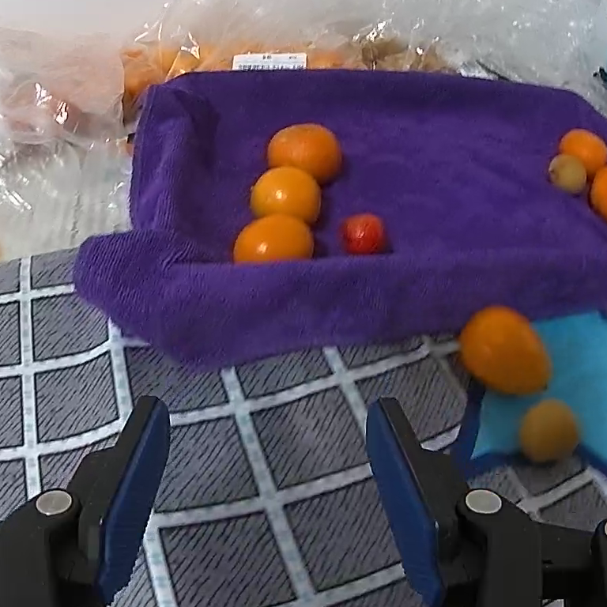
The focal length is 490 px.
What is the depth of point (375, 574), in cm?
13.4
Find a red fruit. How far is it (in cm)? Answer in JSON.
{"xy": [361, 230], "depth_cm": 21.6}
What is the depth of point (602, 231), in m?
0.25
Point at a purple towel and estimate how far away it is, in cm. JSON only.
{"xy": [444, 155], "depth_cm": 30.2}
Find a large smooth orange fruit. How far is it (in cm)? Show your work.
Position in the image: (277, 237)
Edges: (236, 240), (311, 235)
Span in the image = √((311 − 236)² + (240 − 235)²) = 75 px
True span ≈ 3.3 cm
Depth = focal length × true span / span in the image = 490 × 3.3 / 75 = 21.6 cm
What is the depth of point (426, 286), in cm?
18.5
